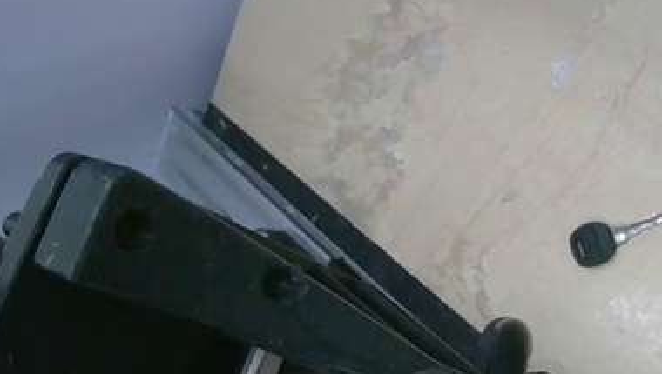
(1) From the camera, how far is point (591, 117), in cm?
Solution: 45
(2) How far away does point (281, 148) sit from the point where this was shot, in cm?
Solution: 67
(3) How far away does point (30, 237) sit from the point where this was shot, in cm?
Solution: 15
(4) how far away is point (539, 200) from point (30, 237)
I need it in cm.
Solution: 37
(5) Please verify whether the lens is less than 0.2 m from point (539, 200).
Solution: No
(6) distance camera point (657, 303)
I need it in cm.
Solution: 41
